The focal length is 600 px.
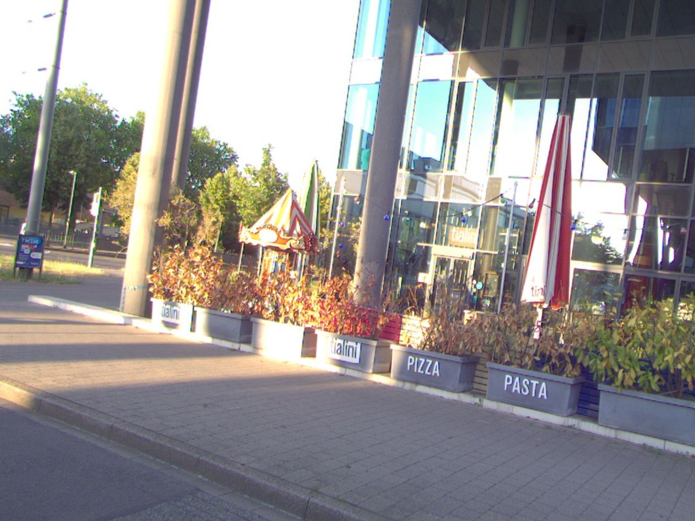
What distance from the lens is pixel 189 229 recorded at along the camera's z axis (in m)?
12.6

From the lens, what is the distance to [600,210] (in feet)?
47.2

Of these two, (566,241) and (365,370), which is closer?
(365,370)

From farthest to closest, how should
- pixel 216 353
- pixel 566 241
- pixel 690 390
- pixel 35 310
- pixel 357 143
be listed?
1. pixel 357 143
2. pixel 35 310
3. pixel 566 241
4. pixel 216 353
5. pixel 690 390

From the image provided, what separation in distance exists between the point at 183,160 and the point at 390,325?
8.00 metres

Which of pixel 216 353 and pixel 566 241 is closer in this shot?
pixel 216 353

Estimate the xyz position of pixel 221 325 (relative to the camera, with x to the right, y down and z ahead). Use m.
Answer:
(-1.86, 0.96, 9.39)

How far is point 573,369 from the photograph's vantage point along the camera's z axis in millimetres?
6229

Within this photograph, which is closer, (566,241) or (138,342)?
(138,342)

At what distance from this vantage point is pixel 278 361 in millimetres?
8612

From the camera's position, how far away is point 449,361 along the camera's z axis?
6995 millimetres

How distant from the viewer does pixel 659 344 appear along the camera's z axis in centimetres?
575

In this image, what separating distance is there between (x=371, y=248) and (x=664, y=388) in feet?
22.2

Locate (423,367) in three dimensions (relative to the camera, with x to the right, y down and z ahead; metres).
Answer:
(0.92, 1.26, 7.20)

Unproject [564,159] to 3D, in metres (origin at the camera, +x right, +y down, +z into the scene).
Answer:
(3.84, -1.73, 10.28)

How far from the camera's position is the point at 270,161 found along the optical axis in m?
32.4

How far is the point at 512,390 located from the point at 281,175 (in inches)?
1069

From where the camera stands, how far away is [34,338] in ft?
28.3

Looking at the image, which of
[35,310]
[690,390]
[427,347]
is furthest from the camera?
[35,310]

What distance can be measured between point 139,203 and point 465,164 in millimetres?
8843

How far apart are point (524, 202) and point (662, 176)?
352 cm

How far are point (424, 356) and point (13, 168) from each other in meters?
62.3

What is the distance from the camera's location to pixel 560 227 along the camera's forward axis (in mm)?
10156
